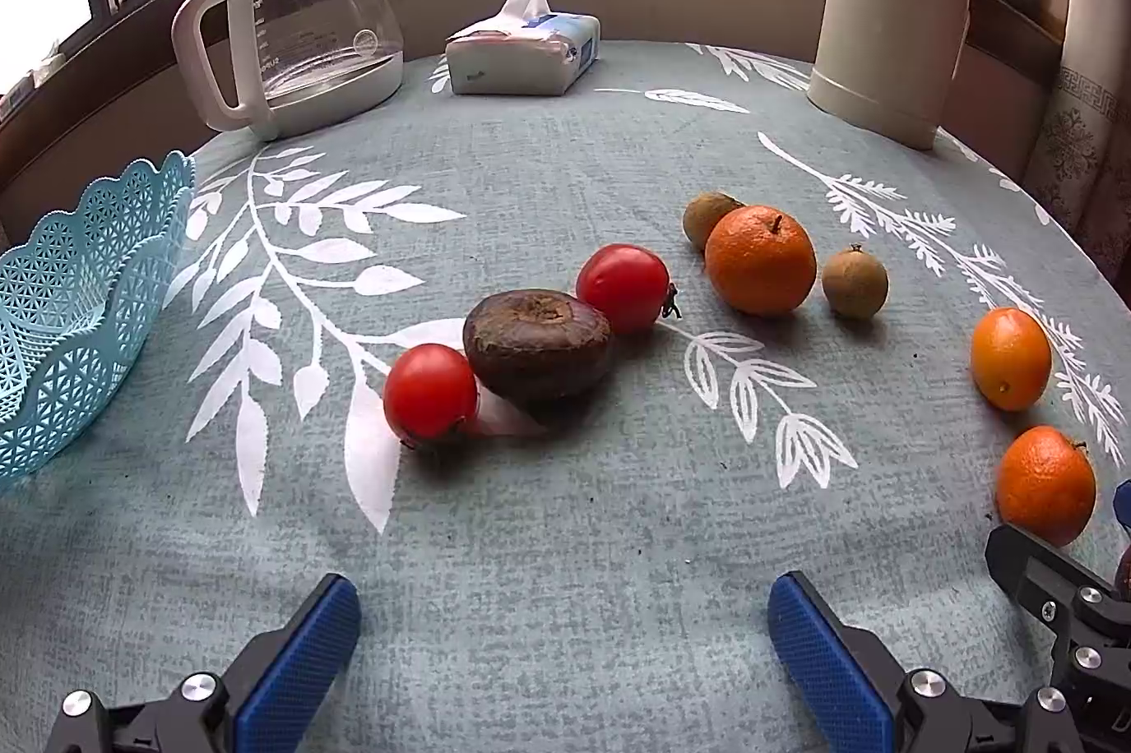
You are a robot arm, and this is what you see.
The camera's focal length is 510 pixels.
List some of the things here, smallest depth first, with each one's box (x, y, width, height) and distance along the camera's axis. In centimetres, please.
red cherry tomato: [382, 344, 96, 103]; 12.3 cm
red cherry tomato: [576, 244, 103, 91]; 14.7 cm
small brown longan: [821, 244, 67, 76]; 15.3 cm

